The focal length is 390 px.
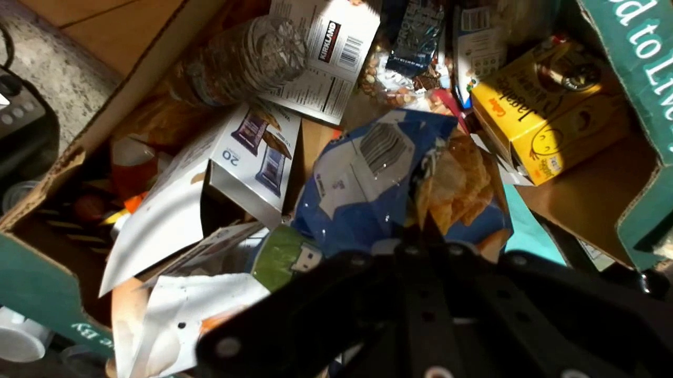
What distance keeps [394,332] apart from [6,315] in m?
0.848

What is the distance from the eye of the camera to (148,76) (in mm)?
343

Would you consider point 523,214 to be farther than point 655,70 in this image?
Yes

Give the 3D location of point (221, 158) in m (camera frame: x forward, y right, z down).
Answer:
(0.364, -0.111, -0.030)

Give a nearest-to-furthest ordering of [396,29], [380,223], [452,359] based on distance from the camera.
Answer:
[452,359]
[380,223]
[396,29]

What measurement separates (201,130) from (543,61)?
0.420 metres

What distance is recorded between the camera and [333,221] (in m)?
0.173

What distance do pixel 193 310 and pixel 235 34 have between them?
273 millimetres

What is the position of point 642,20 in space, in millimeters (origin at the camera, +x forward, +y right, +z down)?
(220, 173, -97)

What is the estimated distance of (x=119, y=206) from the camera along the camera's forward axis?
1.694ft

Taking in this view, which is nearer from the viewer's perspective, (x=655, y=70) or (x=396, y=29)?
(x=655, y=70)

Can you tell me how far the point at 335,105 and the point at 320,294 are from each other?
37.6 centimetres

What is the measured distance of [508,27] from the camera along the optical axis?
0.432 metres

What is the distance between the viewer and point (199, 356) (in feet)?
0.265

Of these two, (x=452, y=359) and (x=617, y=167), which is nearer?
(x=452, y=359)

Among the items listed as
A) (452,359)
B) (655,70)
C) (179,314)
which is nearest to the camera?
(452,359)

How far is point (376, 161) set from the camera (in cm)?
17.3

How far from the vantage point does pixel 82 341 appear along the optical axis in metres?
0.426

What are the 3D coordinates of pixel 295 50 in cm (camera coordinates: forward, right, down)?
(38.0, -4.4, -13.7)

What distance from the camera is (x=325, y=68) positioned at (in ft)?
1.408

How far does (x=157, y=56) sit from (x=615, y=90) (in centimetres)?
41.6

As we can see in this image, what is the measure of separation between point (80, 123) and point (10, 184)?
14.6cm

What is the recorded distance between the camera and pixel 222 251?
41.3cm
